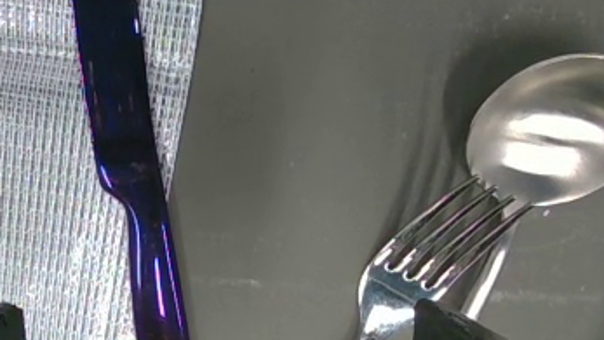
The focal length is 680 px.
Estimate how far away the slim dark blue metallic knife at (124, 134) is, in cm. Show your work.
Physical size ≈ 1.8 cm
Edge pixels: (93, 139), (151, 130)
Size in the image = √((151 − 93)² + (139 − 130)²) = 59 px
Depth = focal length × physical size / size in the image = 680 × 1.8 / 59 = 20.7 cm
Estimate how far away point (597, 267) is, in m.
0.217
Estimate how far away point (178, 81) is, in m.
0.200
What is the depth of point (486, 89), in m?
0.199
